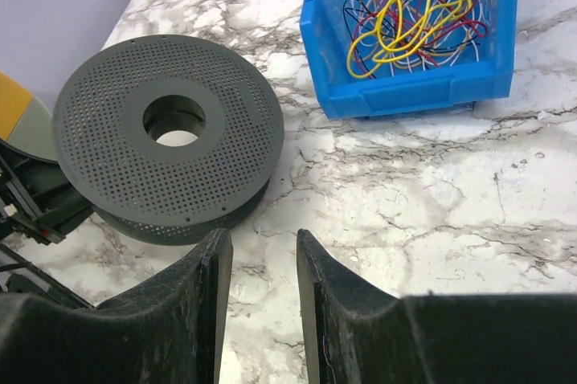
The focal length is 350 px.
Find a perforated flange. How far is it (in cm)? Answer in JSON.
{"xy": [165, 83], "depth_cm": 32.2}
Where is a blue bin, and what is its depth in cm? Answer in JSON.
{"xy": [475, 80], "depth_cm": 26.6}
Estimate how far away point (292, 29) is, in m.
0.46
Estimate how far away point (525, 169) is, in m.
0.27
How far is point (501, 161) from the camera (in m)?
0.28
